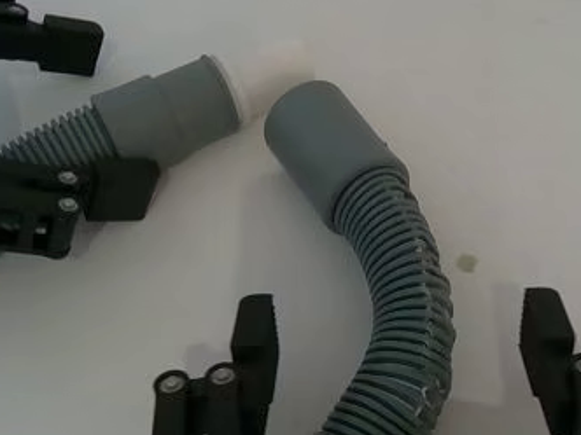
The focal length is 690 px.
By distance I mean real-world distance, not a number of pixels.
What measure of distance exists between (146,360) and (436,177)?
10.0cm

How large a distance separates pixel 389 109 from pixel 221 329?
91 millimetres

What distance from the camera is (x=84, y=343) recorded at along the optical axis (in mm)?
193

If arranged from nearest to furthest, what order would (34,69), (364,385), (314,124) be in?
(364,385), (314,124), (34,69)

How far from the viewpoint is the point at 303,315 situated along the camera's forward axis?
0.189 metres

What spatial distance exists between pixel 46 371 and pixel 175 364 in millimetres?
35

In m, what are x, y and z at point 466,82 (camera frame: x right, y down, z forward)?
(0.060, -0.046, 0.230)

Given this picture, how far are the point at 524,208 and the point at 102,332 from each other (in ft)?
0.412

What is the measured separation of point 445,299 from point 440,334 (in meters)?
0.011

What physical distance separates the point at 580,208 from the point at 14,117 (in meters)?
0.185

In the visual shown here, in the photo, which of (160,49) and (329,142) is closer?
(329,142)

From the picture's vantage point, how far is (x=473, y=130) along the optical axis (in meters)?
0.218

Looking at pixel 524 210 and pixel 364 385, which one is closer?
pixel 364 385

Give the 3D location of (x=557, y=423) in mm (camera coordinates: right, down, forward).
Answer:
(57, 44, 141)

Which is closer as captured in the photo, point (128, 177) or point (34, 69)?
point (128, 177)

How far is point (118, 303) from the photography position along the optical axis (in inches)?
7.82

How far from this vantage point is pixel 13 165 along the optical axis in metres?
0.170

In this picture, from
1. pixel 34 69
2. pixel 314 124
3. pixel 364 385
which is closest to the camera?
pixel 364 385

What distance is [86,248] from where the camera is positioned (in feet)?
0.687

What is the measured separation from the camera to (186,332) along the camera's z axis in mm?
191

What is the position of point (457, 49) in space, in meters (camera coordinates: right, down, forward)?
(0.059, -0.059, 0.239)

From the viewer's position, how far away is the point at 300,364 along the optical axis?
18.2cm

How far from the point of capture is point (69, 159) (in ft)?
0.630
